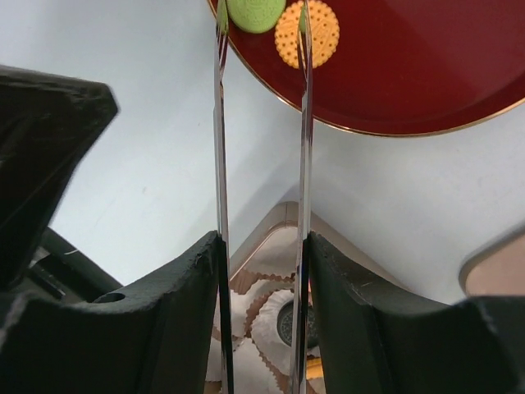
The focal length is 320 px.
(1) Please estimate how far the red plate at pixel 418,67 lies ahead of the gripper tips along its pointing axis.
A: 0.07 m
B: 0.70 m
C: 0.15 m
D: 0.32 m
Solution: C
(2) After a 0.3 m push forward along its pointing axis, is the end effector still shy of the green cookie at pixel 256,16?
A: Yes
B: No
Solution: B
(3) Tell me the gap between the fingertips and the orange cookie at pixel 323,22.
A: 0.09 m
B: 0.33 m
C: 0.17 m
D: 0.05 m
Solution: C
